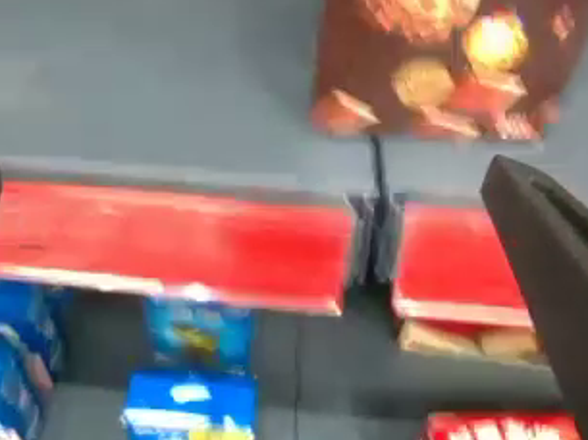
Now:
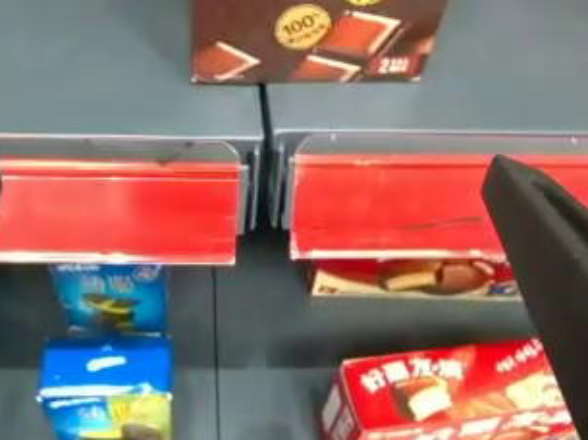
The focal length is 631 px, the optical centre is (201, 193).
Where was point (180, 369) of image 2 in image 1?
[262, 407]
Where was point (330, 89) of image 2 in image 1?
[447, 150]
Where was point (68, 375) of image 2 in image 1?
[152, 401]
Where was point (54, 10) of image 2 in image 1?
[182, 56]
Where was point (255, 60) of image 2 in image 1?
[374, 117]
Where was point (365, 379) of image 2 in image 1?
[453, 438]
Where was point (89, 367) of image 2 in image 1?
[173, 395]
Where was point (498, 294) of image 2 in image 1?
out of view
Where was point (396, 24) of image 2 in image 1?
[519, 90]
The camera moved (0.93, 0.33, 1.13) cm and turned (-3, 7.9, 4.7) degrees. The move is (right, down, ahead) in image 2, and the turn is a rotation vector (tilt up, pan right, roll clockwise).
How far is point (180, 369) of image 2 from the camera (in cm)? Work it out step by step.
Match in image 1: (262, 407)
Lens distortion: small
With the camera's turn undone = (262, 407) rotated by (3, -7.9, -4.7) degrees = (190, 368)
Parallax in x = 190 - 180 = 10 px
Pixels from centre = 190 - 201 = -11 px
Depth = (focal length * move right - pixels from centre * move ahead) / parallax = (631 * 0.93 - (-11) * 1.13) / 10 = (586.83 - (-12.43)) / 10 = 599.26 / 10 = 59.9 cm
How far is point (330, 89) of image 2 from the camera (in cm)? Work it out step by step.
Match in image 1: (447, 150)
Lens distortion: small
With the camera's turn undone = (447, 150) rotated by (3, -7.9, -4.7) degrees = (347, 103)
Parallax in x = 347 - 330 = 17 px
Pixels from centre = 347 - 201 = 146 px
Depth = (focal length * move right - pixels from centre * move ahead) / parallax = (631 * 0.93 - 146 * 1.13) / 17 = (586.83 - 164.98) / 17 = 421.85 / 17 = 24.8 cm
